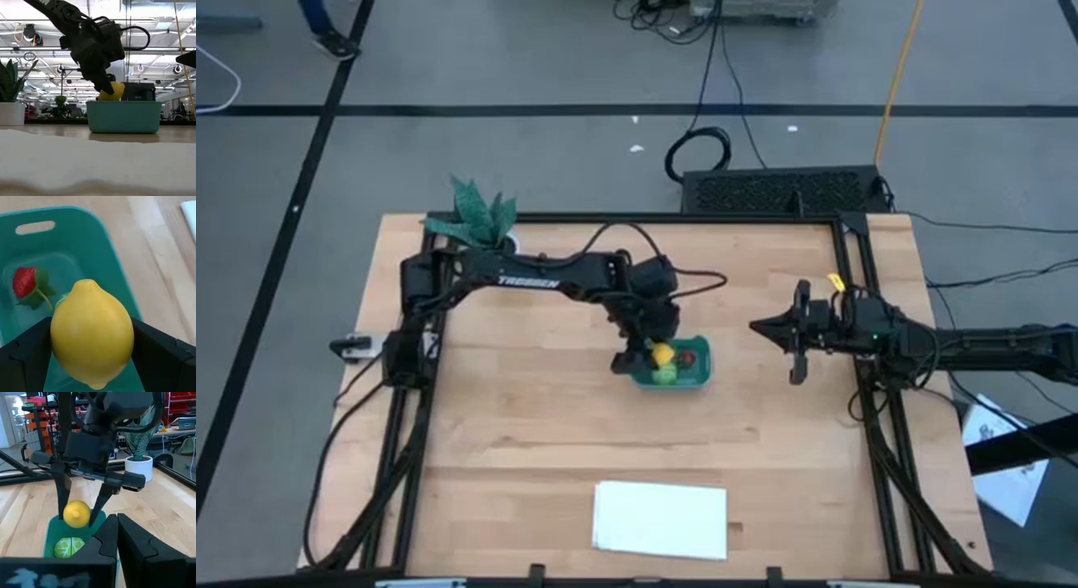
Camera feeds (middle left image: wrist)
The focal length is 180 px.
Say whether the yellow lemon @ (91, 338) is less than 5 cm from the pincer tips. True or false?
True.
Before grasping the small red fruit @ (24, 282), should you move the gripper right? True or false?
False.
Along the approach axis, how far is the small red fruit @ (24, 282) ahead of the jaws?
~0.049 m.
